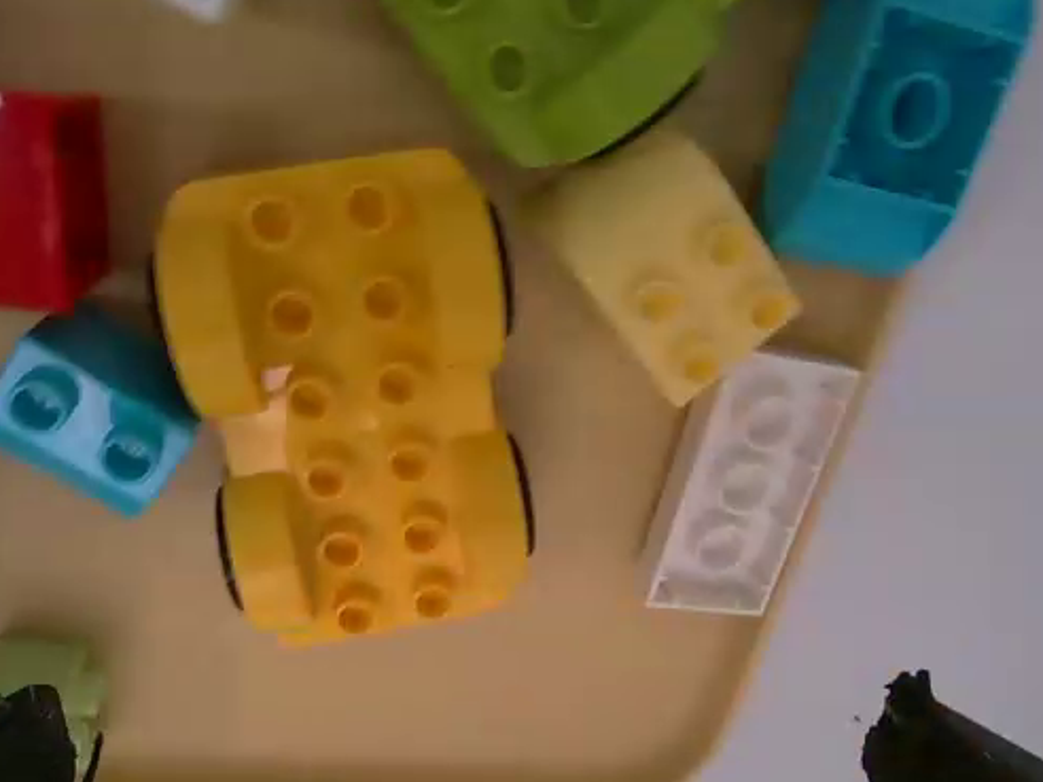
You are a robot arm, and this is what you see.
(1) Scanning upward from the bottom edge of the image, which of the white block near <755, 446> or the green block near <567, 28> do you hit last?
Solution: the green block
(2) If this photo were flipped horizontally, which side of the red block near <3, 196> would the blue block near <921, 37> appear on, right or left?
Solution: left
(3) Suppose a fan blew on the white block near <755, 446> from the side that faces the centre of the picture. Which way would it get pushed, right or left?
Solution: right
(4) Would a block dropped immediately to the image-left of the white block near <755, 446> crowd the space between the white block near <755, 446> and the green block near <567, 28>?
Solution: yes
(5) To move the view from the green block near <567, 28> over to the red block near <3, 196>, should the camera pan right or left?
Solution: left
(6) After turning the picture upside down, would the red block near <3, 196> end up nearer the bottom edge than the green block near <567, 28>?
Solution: no
